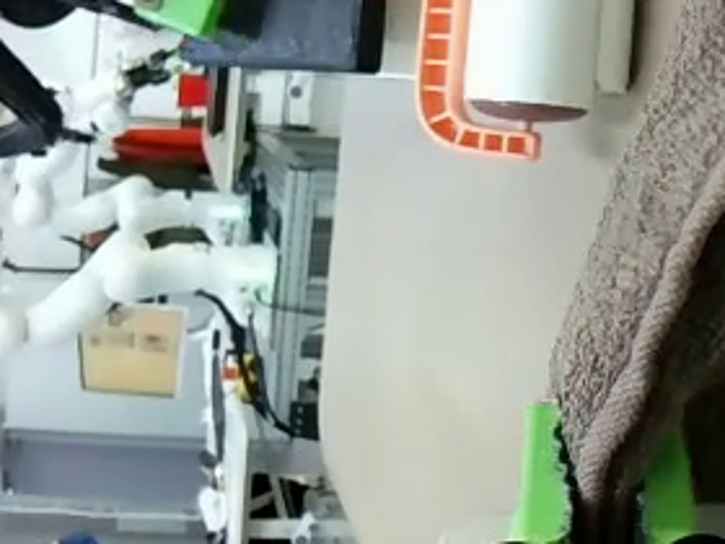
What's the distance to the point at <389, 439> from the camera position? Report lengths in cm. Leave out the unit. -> 59.1
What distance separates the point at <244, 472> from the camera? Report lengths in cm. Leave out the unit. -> 214.7
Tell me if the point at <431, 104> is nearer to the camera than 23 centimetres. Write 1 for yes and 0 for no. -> 0
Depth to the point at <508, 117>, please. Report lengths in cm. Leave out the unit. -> 30.6
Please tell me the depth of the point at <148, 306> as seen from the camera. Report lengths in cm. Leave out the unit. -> 293.2
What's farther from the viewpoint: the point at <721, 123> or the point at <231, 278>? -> point at <231, 278>
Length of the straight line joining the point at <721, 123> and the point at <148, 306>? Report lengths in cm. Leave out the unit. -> 290.0
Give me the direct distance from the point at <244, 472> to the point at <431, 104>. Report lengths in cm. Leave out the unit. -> 192.1
